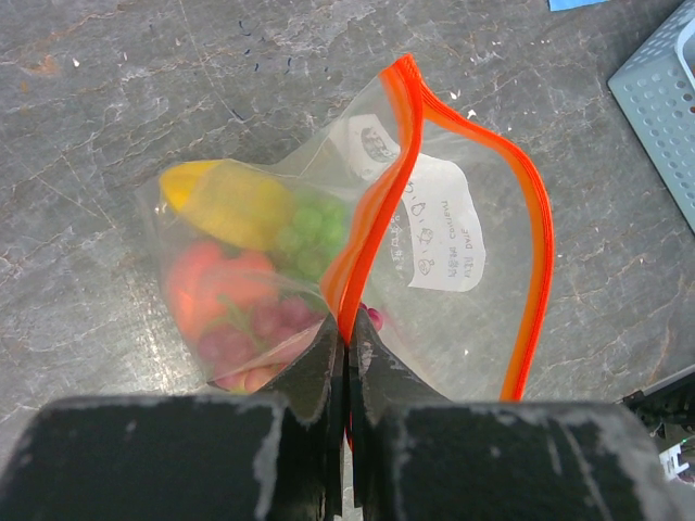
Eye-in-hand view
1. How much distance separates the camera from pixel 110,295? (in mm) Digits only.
315
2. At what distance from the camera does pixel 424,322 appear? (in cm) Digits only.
40.1
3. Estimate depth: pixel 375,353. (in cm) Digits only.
10.0
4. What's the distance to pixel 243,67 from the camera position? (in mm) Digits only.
338
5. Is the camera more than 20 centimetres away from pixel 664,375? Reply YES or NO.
YES
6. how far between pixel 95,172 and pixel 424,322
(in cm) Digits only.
30.0
